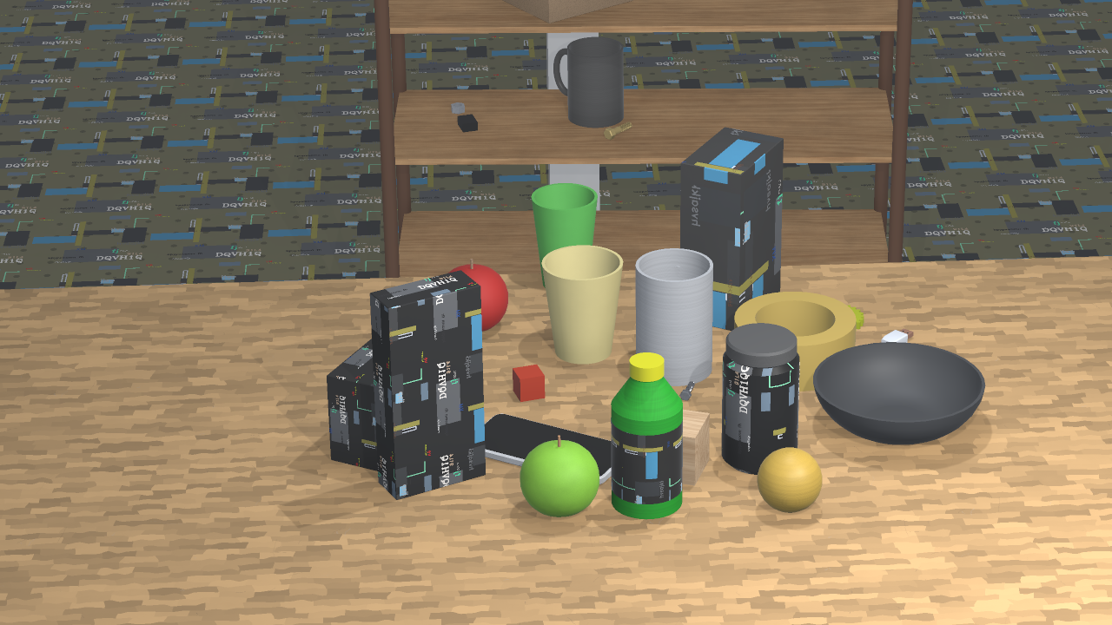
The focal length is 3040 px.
Input: What's the camera depth reading for pixel [624, 477]? (in feet)
Output: Roughly 8.7 ft from the viewpoint.
Input: What's the range from the camera to the cube at [528, 383]? (in feet)
Output: 9.3 ft, roughly.
Input: Depth of pixel [494, 11] from the viewer? (in feet)
Output: I'd estimate 14.4 ft.
